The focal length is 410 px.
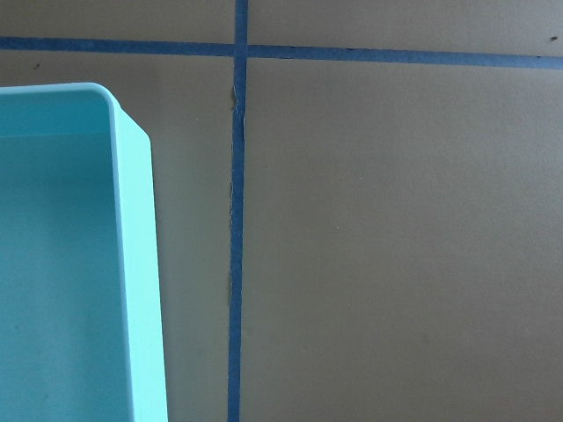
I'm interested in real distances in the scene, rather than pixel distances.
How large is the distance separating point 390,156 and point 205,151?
15.6 centimetres

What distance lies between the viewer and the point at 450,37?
13.49 inches

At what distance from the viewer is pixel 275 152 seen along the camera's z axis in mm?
340

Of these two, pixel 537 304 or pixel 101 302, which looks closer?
pixel 101 302

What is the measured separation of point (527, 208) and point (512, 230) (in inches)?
0.91

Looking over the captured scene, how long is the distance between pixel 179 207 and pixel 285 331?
0.453 feet

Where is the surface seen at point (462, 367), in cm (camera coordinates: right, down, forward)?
(15.9, 13.9, 35.7)

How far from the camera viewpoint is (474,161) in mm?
349

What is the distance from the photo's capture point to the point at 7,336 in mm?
327

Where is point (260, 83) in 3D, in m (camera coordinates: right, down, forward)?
(-0.017, -0.104, 0.336)

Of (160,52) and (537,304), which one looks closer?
(160,52)

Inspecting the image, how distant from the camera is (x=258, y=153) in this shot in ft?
1.11

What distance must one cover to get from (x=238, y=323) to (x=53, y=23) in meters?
0.29

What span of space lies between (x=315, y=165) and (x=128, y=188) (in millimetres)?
153

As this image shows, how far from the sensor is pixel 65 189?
0.33m

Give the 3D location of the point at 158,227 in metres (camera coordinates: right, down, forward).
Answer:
(-0.102, 0.015, 0.337)

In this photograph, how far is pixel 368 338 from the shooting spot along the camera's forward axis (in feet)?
1.15

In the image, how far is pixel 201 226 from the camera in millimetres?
339

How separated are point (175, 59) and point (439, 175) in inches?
9.50

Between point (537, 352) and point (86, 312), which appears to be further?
point (537, 352)

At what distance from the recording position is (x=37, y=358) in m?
0.33
